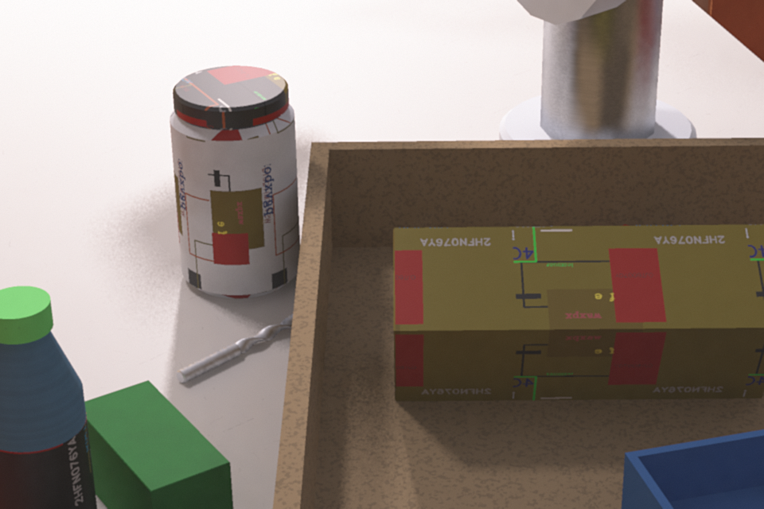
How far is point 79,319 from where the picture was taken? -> Maybe 1051 millimetres.
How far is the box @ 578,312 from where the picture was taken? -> Maybe 909 millimetres.
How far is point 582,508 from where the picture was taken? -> Maybe 867 millimetres.
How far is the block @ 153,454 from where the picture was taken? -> Maybe 837 millimetres.
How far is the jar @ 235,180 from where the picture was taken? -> Maybe 1026 millimetres.
